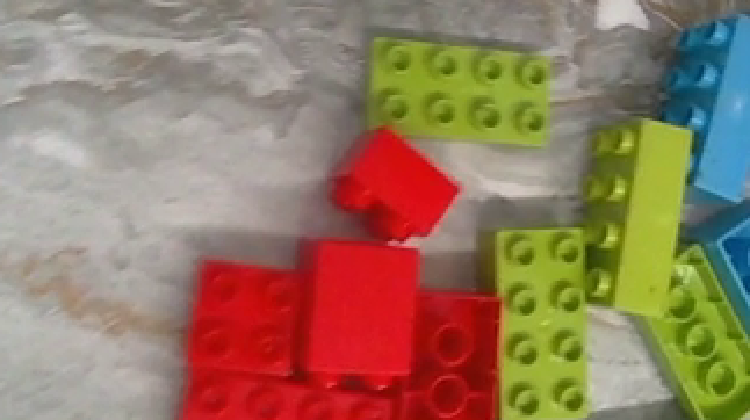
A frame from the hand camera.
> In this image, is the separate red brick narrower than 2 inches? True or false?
true
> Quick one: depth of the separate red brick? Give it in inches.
It's roughly 10.9 inches from the lens.
